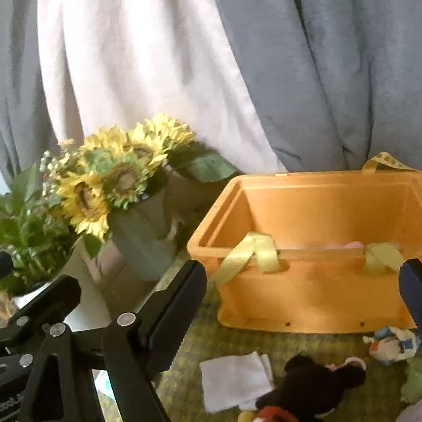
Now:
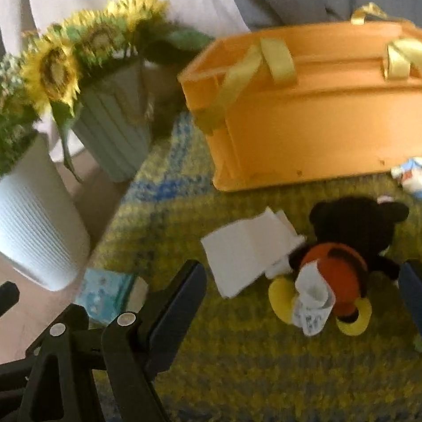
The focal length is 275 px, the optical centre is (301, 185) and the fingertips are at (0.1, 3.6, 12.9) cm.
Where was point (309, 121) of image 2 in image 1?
[295, 293]
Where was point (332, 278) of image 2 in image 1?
out of view
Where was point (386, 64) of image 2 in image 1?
[364, 263]
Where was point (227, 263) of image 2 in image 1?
[215, 388]
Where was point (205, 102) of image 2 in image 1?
[208, 270]
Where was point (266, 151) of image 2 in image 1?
[260, 306]
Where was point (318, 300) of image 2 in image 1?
out of view
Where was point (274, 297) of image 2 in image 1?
out of view
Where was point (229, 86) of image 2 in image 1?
[225, 267]
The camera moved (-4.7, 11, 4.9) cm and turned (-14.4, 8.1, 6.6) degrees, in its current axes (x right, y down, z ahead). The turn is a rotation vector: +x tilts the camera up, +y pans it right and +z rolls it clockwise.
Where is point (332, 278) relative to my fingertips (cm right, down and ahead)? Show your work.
Same point in image 1: out of view, so can't triangulate
Estimated depth ~ 14.7 cm
Right of the camera ~ 1.7 cm
Down from the camera ~ 5.2 cm
Offset = (right, down, depth) - fingertips = (1.7, 5.2, 14.7) - (0.1, 3.6, 12.9) = (1.6, 1.6, 1.8) cm
Between the fingers? no
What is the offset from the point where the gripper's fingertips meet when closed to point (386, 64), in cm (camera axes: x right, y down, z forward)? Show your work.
Same point in image 1: (364, 263)
Lens distortion: too large to triangulate
Estimated depth ~ 21.4 cm
Right of the camera ~ 7.3 cm
Down from the camera ~ -10.6 cm
Offset = (right, down, depth) - fingertips = (7.3, -10.6, 21.4) - (0.1, 3.6, 12.9) = (7.2, -14.2, 8.5) cm
Between the fingers? no
